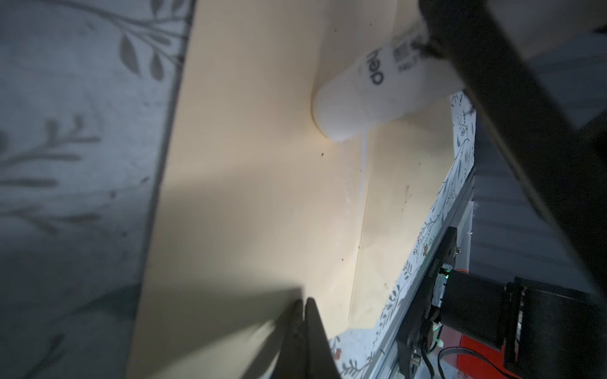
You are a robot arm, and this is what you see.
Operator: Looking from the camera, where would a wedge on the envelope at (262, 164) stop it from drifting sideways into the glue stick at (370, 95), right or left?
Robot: Right.
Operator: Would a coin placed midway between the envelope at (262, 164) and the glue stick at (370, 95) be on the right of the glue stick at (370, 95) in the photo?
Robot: No.
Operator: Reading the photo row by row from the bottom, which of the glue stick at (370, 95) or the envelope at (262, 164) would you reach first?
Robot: The envelope.
